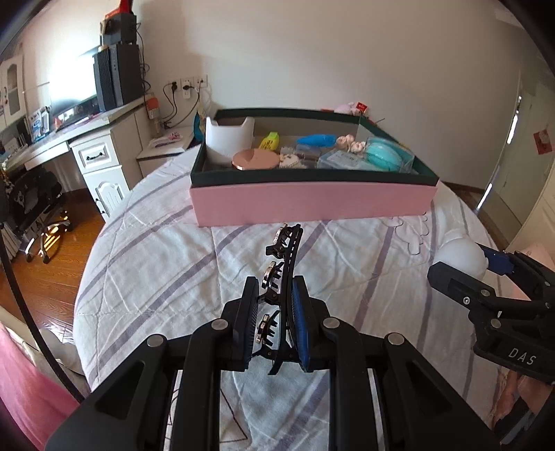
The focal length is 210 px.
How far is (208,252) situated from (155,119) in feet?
4.196

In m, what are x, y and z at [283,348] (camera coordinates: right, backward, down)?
(0.005, -0.089, 0.057)

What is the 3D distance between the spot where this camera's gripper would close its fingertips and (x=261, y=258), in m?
0.047

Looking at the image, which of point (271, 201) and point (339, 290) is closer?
point (339, 290)

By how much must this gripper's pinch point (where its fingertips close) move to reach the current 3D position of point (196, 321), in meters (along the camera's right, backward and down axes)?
(-0.053, -0.001, 0.030)

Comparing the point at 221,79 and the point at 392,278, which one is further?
the point at 221,79

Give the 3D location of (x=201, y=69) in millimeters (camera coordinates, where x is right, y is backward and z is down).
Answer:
(-431, -968, -956)

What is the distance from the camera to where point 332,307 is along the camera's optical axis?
5.72 inches

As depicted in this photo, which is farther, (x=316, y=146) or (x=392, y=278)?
(x=316, y=146)

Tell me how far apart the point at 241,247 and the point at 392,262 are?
142 mm

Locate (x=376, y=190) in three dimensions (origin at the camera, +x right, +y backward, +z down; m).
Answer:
(0.105, -0.197, -0.038)

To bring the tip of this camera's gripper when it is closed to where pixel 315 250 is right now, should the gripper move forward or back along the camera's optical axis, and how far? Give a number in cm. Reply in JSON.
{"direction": "forward", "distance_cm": 5.5}

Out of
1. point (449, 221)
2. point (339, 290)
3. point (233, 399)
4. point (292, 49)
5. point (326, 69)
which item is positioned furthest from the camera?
point (326, 69)

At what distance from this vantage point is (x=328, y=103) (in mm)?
1216

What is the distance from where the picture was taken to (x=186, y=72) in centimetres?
96.4

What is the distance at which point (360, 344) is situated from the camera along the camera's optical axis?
62 millimetres

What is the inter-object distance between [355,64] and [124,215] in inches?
59.68

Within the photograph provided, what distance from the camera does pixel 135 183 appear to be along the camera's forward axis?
962 millimetres

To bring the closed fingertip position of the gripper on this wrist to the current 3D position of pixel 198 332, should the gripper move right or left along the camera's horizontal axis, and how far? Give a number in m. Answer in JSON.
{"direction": "left", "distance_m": 0.027}

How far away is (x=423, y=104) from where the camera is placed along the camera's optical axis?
3.880 ft

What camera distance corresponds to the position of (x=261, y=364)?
4.47 inches

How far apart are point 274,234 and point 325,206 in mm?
57

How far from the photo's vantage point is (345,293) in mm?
155

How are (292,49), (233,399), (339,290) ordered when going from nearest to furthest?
(233,399), (339,290), (292,49)

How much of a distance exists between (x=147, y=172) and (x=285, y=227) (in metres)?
1.166

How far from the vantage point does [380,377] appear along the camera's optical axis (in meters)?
0.055

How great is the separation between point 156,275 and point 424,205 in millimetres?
305
